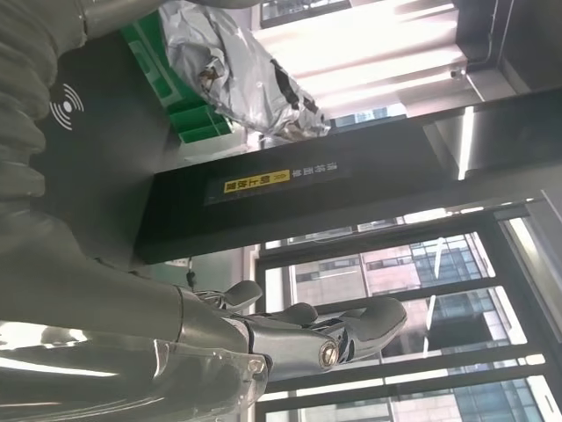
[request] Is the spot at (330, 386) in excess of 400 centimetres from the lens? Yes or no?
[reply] No.
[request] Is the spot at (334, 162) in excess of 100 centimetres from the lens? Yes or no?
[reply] No.
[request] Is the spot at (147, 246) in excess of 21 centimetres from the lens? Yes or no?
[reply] Yes.
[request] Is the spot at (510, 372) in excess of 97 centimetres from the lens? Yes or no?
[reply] Yes.
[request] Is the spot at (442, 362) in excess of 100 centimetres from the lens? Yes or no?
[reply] Yes.
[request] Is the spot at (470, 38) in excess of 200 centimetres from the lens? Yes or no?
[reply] Yes.
